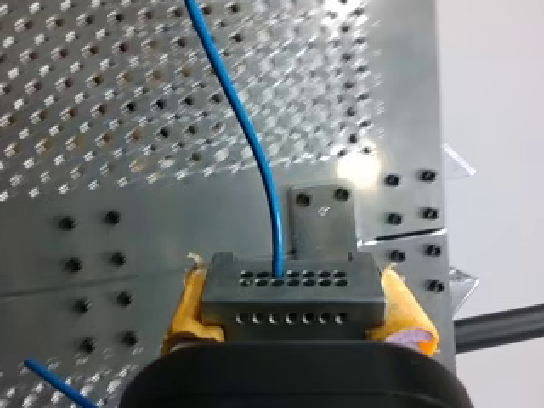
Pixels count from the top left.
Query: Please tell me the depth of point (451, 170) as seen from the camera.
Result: 0.42 m.
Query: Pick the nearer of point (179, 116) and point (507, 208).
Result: Point (179, 116).
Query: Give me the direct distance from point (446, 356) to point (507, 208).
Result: 0.14 m.
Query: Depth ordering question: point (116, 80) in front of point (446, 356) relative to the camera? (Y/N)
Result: Y.
